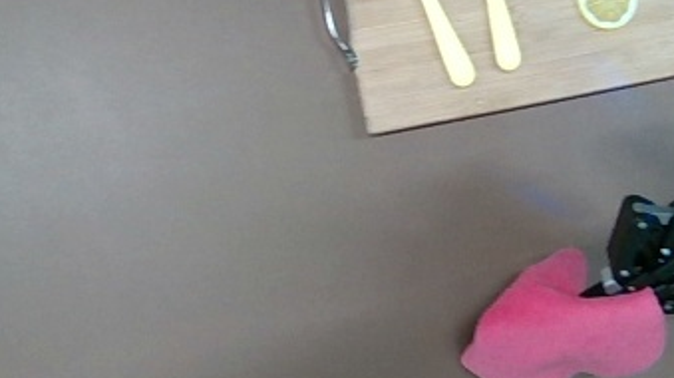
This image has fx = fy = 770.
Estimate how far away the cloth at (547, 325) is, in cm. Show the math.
Actual span ≈ 11.9 cm
Edge pixels: (497, 297), (634, 373)
Span in pixels = √((634 - 497)² + (373 - 297)²) = 157 px
Depth = focal length · actual span / span in pixels = 770 · 11.9 / 157 = 58.4 cm
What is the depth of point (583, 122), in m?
0.719
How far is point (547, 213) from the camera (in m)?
0.709
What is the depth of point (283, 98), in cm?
67.5
